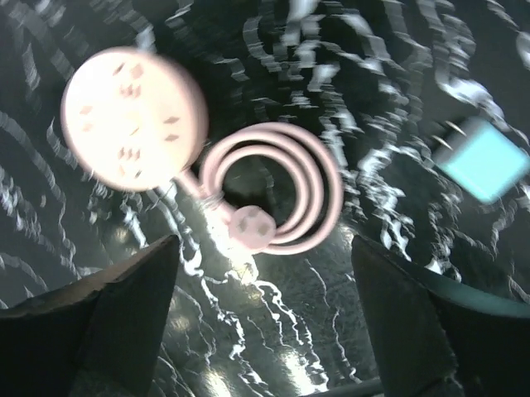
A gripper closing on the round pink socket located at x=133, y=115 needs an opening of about 10.5 centimeters.
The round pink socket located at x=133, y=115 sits 23.5 centimeters from the camera.
